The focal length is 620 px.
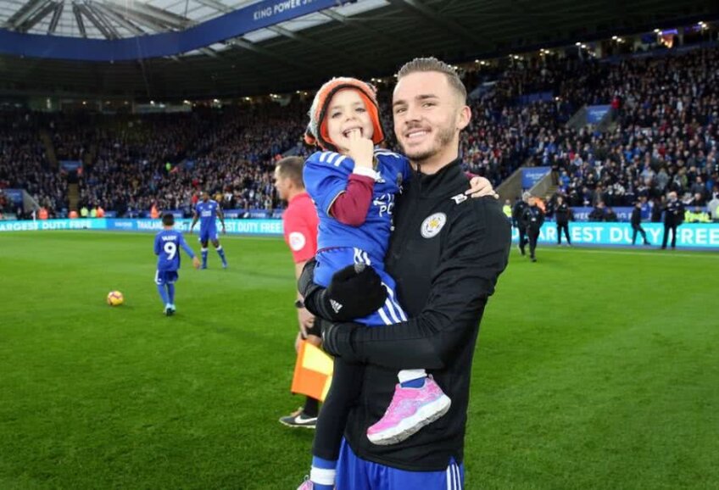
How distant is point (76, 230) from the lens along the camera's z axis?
39.3m

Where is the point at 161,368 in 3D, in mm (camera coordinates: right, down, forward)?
(-2290, 1427, 7152)

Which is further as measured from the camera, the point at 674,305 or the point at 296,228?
the point at 674,305

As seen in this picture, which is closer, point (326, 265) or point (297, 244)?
point (326, 265)

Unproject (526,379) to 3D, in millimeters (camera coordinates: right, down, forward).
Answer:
(1746, 1409, 6480)

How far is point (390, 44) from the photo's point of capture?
3538cm

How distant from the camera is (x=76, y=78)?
50.2 metres

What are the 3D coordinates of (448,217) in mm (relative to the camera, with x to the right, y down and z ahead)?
(302, -93, 2088)

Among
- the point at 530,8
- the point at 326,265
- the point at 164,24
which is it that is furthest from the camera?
the point at 164,24

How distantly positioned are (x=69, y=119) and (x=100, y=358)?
54.9 m

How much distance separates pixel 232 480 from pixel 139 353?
13.2ft

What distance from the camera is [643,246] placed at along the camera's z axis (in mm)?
20516

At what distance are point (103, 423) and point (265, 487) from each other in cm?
202

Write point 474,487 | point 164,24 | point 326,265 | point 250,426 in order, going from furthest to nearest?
point 164,24
point 250,426
point 474,487
point 326,265

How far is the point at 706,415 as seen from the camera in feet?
17.7

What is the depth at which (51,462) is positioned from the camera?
461 centimetres

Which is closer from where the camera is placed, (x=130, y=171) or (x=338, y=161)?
(x=338, y=161)

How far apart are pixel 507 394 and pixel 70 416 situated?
160 inches

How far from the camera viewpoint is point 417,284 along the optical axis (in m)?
2.12

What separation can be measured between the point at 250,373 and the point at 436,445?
5125 mm

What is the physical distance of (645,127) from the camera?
2722 centimetres

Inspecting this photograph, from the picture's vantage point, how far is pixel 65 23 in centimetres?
3928

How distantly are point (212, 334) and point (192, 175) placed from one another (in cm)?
4014
